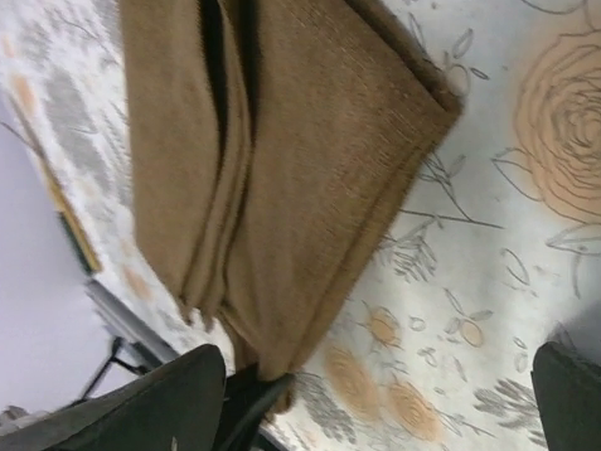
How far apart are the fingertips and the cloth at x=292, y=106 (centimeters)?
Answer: 8.5
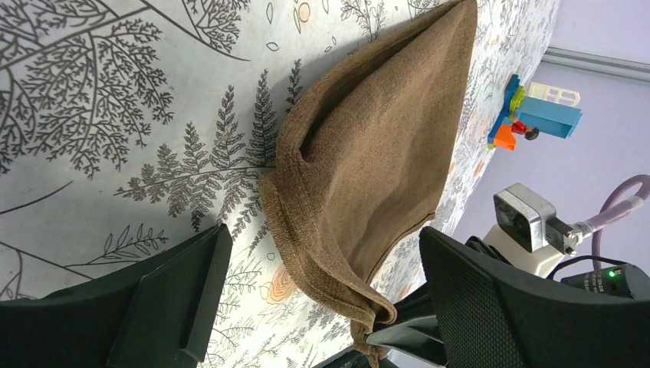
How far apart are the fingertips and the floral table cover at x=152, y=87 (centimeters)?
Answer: 8.6
